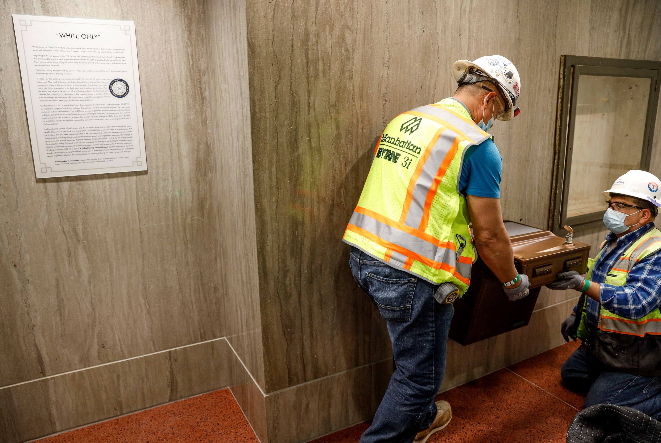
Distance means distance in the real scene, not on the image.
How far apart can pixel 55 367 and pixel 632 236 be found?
317 cm

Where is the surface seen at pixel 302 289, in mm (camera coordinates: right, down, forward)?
(-137, 335, 2248)

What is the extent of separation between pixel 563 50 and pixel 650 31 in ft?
3.44

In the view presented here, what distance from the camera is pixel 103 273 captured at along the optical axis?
2461 millimetres

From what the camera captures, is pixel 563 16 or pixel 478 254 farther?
pixel 563 16

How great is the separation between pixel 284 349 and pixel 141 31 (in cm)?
176

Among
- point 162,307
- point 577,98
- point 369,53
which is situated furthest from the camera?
point 577,98

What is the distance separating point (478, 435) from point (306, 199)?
158 cm

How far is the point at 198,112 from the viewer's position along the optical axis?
8.33 feet

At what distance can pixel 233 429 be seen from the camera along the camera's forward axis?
8.25 ft

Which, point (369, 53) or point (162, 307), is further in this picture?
point (162, 307)

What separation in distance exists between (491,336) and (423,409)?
2.49 feet

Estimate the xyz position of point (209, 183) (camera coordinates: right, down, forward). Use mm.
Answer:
(-698, -219, 2639)

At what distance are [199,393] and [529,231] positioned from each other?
2.20 metres

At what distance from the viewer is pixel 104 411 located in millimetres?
2572

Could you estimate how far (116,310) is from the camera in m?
2.52

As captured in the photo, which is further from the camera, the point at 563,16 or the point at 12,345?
the point at 563,16

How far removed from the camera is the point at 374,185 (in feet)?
6.48

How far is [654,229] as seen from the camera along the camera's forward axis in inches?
96.7

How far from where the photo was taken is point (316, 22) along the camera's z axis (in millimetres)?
2043

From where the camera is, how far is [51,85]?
2199 millimetres

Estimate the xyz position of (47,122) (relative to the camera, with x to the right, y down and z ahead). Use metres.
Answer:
(-1.38, -0.48, 2.22)

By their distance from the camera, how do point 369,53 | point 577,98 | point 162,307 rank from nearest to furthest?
point 369,53
point 162,307
point 577,98
